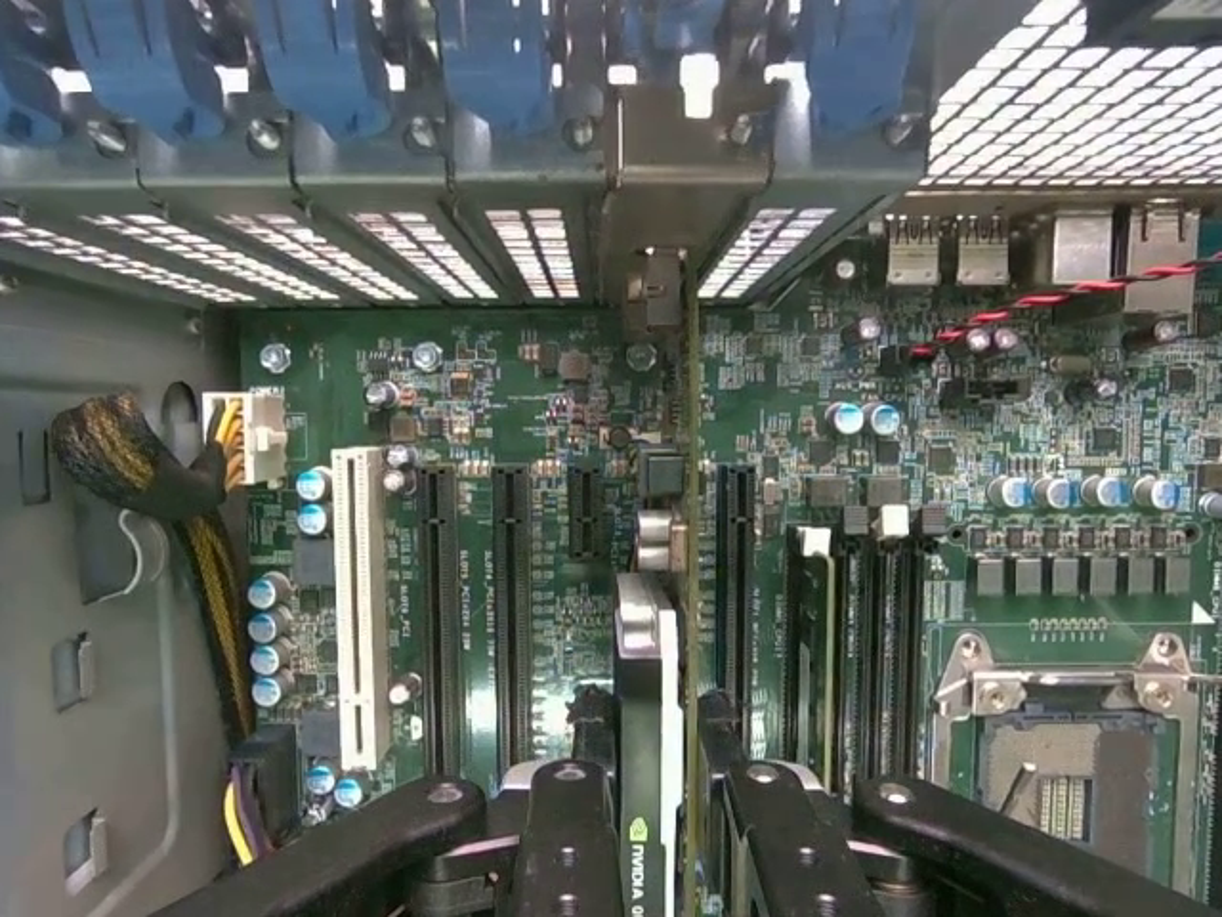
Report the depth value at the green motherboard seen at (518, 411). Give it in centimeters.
20.8
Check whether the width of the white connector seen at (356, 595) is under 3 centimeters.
Yes
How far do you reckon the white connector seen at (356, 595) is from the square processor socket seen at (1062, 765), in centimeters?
20.4
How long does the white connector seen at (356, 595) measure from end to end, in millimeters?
86
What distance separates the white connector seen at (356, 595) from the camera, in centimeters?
20.1
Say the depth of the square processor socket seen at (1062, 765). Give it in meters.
0.212
